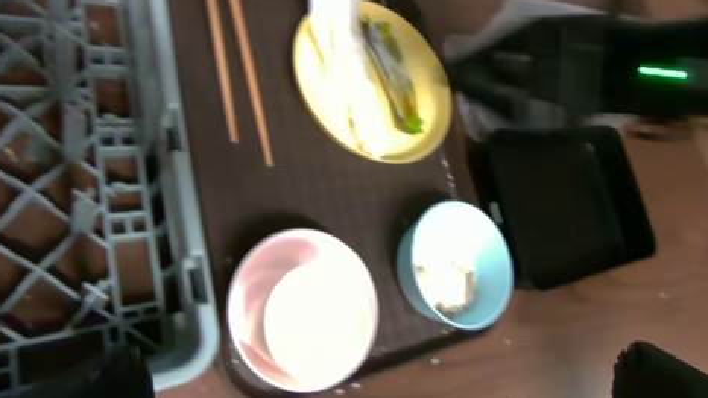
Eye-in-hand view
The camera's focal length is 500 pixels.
Toward the light blue bowl at pixel (455, 230): must the black tray at pixel (347, 195) shift left or right in the frame?
right

In this photo, which way must the yellow plate at pixel (407, 148) travel vertically to reach the light blue bowl at pixel (455, 230): up or down?
down

Using the wrist camera's axes, express the position of the black tray at pixel (347, 195) relative to the yellow plate at pixel (407, 148) as left/right, up/down and forward/back distances. In inches, please.
2.4 left; 1.9 down; 1.9 back

Moving forward 30 inches, would the gripper's fingertips stop short of the light blue bowl at pixel (455, 230)?
no

